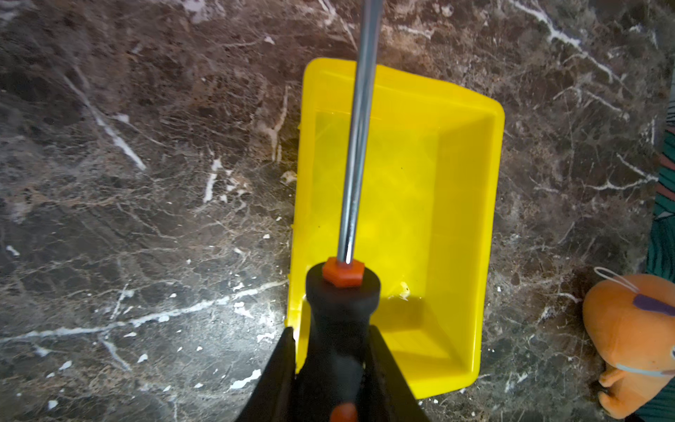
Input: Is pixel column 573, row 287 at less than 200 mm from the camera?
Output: no
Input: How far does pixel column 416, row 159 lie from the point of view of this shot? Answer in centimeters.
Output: That's 26.8 cm.
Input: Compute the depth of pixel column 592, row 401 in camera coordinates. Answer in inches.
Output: Close to 14.8 in.
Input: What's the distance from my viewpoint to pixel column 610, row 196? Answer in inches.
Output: Looks like 14.1 in.
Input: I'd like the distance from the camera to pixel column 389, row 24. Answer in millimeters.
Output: Looks like 253 mm.
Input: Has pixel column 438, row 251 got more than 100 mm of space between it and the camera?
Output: yes
